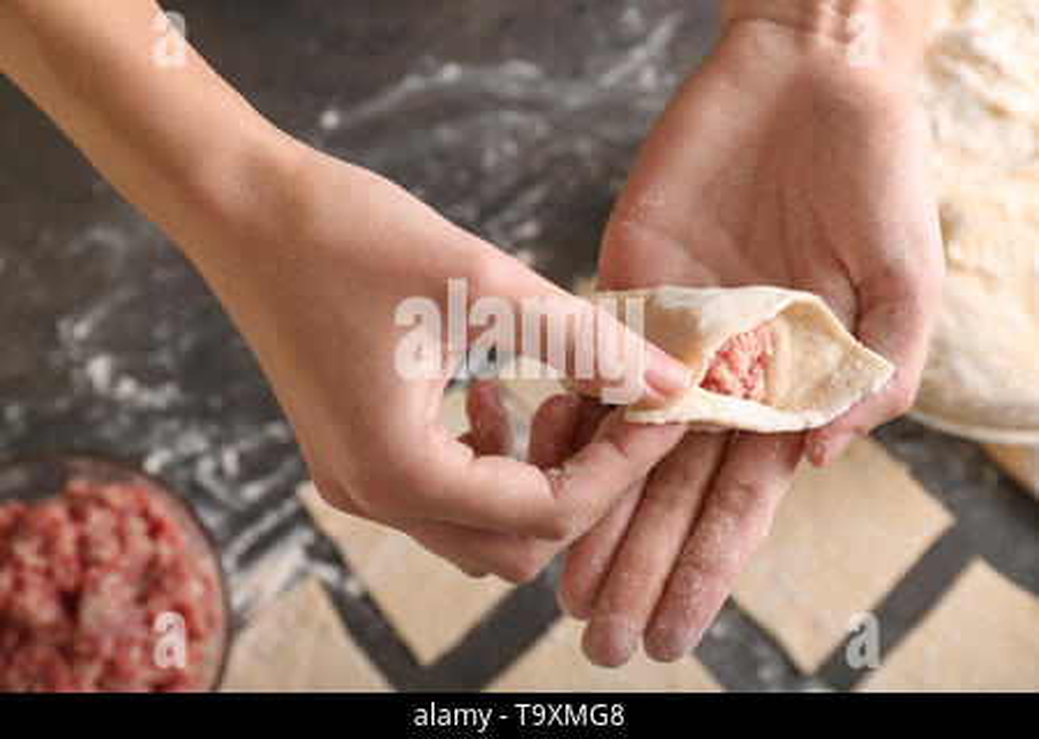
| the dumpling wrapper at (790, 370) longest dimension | 9.0 cm |
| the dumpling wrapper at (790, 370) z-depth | 43.2 cm |
